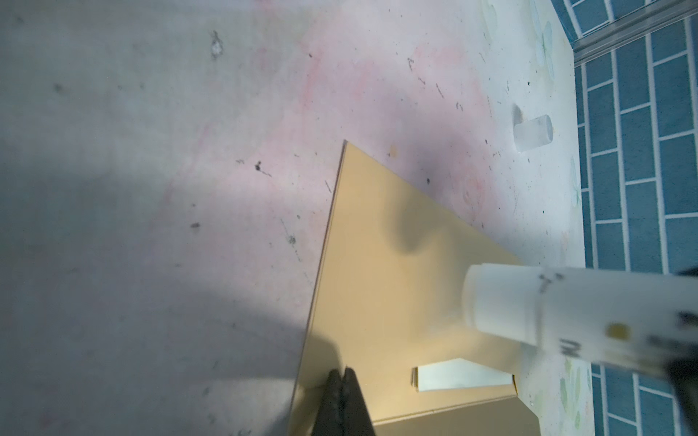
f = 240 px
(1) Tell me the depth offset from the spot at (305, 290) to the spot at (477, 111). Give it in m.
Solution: about 0.100 m
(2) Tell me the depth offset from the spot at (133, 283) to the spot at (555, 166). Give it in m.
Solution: about 0.271 m
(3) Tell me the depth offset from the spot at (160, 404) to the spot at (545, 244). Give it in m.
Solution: about 0.225 m
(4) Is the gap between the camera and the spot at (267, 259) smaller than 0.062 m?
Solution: no
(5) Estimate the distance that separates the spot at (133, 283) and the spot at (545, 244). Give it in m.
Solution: about 0.375 m
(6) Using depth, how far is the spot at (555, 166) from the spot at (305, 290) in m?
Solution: about 0.407 m
